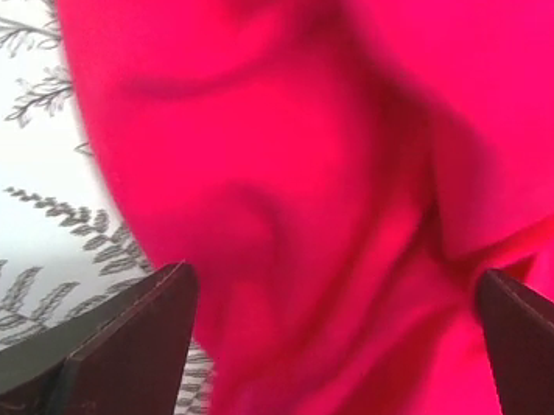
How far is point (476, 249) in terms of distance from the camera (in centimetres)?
15.7

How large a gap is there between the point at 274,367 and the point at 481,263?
0.212 ft

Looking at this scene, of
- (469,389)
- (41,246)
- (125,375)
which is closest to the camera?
(125,375)

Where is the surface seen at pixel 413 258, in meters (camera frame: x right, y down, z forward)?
(0.038, 0.014, 0.169)

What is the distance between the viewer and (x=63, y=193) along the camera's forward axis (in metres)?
0.155

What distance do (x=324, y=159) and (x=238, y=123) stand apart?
24 mm

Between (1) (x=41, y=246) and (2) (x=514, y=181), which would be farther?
(1) (x=41, y=246)

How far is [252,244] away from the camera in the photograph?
6.44 inches

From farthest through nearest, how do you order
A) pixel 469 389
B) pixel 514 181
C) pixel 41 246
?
pixel 469 389 → pixel 41 246 → pixel 514 181

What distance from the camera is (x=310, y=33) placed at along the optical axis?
14.7cm

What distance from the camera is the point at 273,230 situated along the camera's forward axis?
16.2cm

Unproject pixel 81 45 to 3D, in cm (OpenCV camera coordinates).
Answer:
(-4.4, -3.6, 14.2)

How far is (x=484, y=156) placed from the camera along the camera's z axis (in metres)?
0.132

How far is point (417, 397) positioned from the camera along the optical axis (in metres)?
0.167

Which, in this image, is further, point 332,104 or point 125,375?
point 332,104

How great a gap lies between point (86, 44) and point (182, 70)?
2.2 centimetres

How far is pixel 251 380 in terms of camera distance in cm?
17.4

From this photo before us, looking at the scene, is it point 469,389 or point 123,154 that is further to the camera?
point 469,389

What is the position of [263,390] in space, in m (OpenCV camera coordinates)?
(-0.003, 0.052, 0.174)

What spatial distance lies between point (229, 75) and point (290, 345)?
76 mm

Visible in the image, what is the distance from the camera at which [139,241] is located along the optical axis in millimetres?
161

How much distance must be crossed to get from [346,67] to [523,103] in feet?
0.147

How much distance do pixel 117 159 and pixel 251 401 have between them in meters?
0.077
